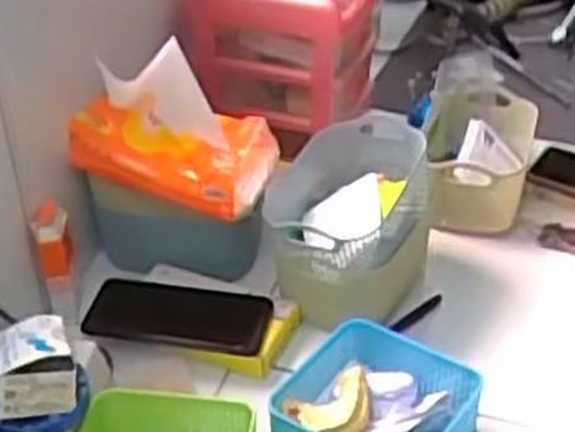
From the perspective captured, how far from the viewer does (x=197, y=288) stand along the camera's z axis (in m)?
0.89

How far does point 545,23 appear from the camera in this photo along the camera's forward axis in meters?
1.36

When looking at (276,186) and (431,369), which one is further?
(276,186)

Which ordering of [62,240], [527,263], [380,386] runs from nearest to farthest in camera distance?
1. [380,386]
2. [62,240]
3. [527,263]

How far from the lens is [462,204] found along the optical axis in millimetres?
954

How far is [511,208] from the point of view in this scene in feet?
3.21

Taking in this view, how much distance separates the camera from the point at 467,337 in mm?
917

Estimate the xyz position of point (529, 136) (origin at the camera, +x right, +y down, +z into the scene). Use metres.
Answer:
(0.273, -0.090, 1.095)

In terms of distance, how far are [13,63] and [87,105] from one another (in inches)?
3.06

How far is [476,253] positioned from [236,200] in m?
0.27

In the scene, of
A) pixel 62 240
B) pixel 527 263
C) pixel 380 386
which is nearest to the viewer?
pixel 380 386

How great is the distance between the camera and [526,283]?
0.94 meters

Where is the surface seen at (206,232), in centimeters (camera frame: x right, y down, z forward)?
(-7.8, 1.6, 93.7)

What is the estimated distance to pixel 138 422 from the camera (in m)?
0.76

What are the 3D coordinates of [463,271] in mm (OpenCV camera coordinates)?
(171, 54, 935)

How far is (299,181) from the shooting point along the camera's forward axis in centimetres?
98.0

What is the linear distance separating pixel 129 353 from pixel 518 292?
38.2cm

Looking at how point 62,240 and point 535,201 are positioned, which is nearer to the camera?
point 62,240

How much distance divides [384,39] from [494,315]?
0.71 metres

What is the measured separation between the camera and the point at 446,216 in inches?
37.43

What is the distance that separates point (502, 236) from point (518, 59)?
344mm

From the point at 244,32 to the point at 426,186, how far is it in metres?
0.26

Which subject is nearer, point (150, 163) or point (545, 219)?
point (150, 163)
